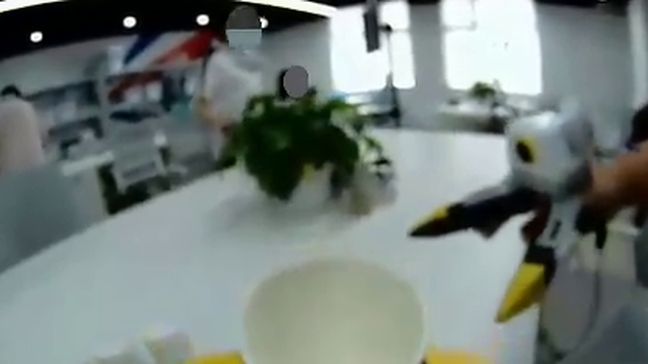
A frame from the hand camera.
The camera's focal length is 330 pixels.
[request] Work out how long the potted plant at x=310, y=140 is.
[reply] 37.6 centimeters.
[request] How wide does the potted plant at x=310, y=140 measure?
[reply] 21.9 centimeters.
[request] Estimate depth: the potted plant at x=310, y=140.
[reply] 70.8 centimeters.
